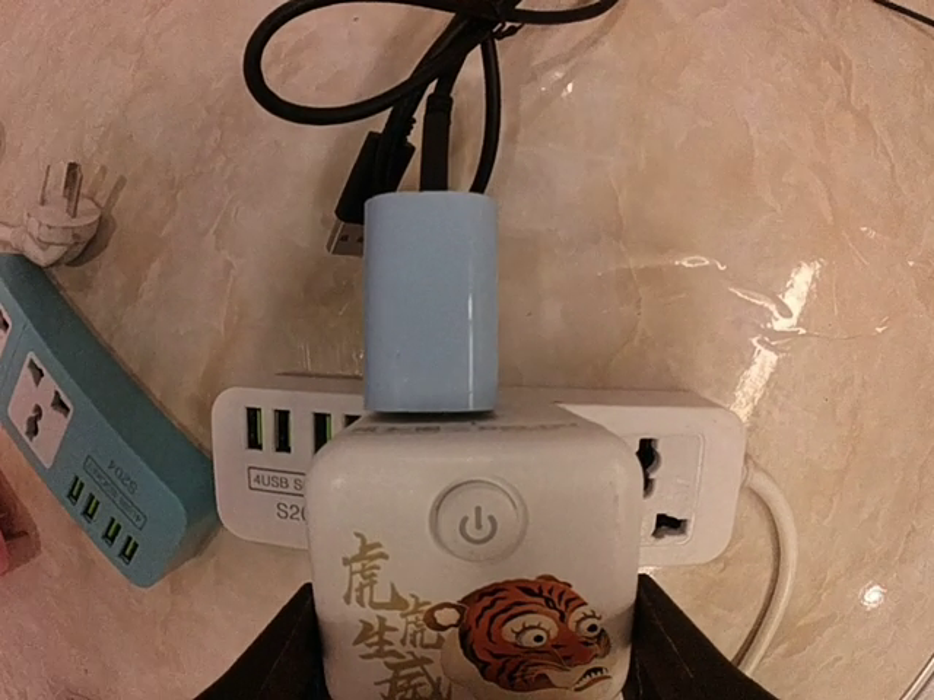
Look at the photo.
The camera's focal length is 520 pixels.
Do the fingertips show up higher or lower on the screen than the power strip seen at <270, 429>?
In the shot, the fingertips appear lower than the power strip seen at <270, 429>.

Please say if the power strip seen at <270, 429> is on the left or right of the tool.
Left.

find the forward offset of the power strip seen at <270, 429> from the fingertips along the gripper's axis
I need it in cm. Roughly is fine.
6 centimetres.

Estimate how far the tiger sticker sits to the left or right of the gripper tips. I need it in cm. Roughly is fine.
1 centimetre to the right.

